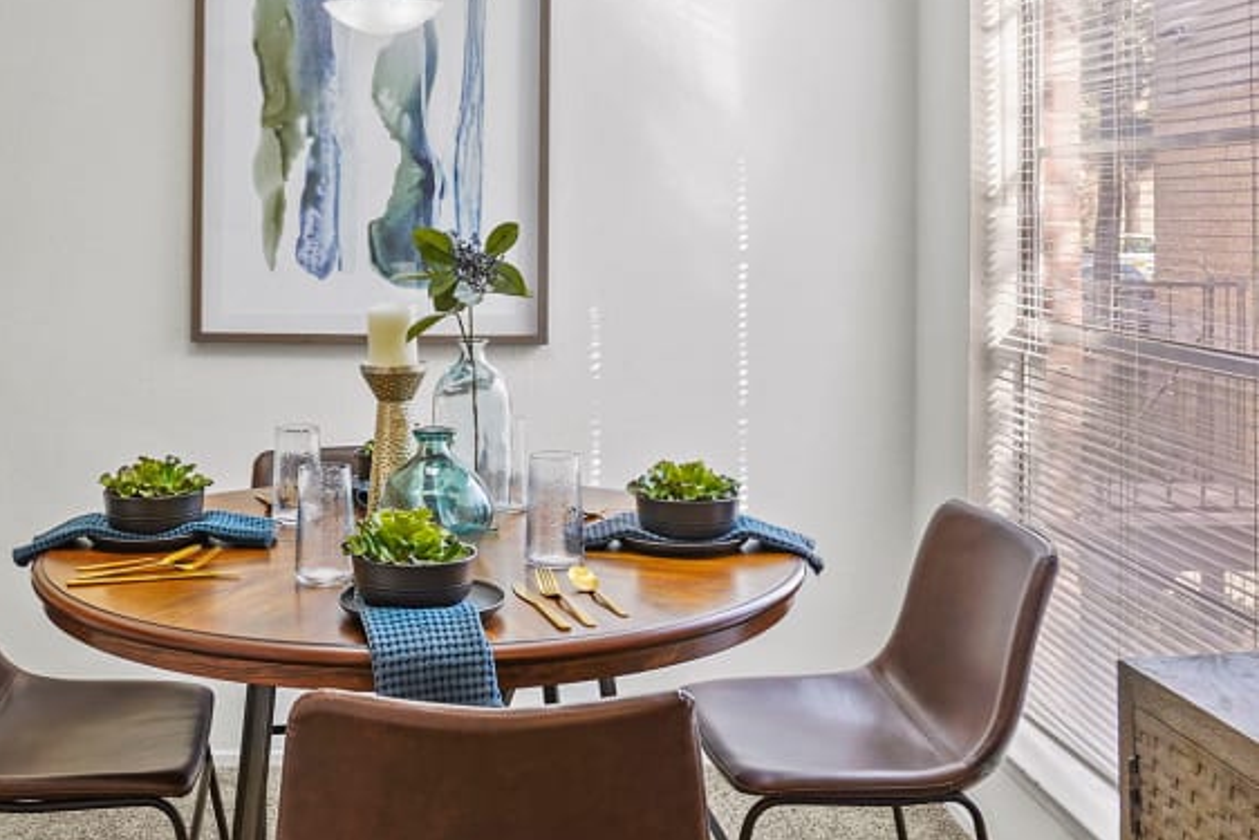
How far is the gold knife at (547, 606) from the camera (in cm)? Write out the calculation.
Opposite edges: (514, 585), (572, 632)
True size across the view ≈ 9.7 cm
Size in pixels = √((572 - 514)² + (632 - 585)²) = 75 px
Focal length ≈ 1400 px
Distance = focal length · true size / size in pixels = 1400 · 9.7 / 75 = 181.1 cm
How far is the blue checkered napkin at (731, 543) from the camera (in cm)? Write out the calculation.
Opposite edges: (584, 526), (816, 546)
True size across the view ≈ 36.9 cm
Size in pixels = √((816 - 584)² + (546 - 526)²) = 233 px
Distance = focal length · true size / size in pixels = 1400 · 36.9 / 233 = 221.7 cm
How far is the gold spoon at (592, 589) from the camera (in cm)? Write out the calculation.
Opposite edges: (577, 564), (625, 619)
True size across the view ≈ 10.2 cm
Size in pixels = √((625 - 577)² + (619 - 564)²) = 73 px
Distance = focal length · true size / size in pixels = 1400 · 10.2 / 73 = 195.6 cm
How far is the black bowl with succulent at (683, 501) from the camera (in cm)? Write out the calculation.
Opposite edges: (627, 487), (739, 487)
True size across the view ≈ 17.6 cm
Size in pixels = 739 - 627 = 112 px
Distance = focal length · true size / size in pixels = 1400 · 17.6 / 112 = 220.0 cm
